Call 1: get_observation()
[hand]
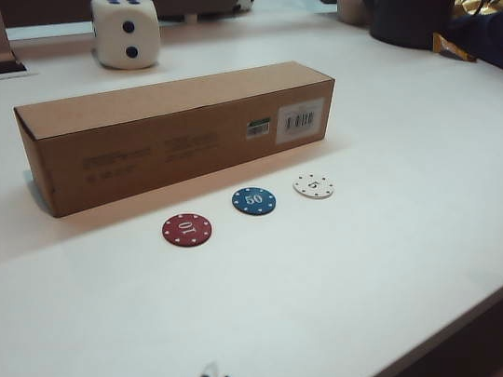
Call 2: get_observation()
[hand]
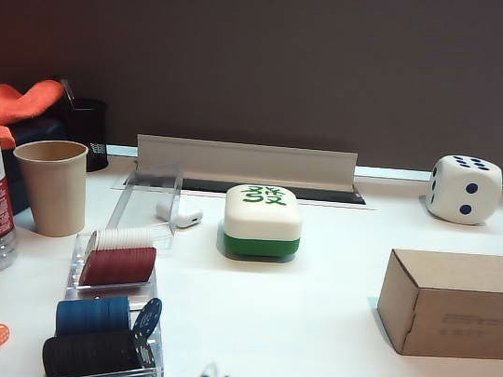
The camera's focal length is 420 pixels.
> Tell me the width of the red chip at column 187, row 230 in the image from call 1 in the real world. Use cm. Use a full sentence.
The span of the red chip at column 187, row 230 in the image from call 1 from edge to edge is 3.8 centimetres.
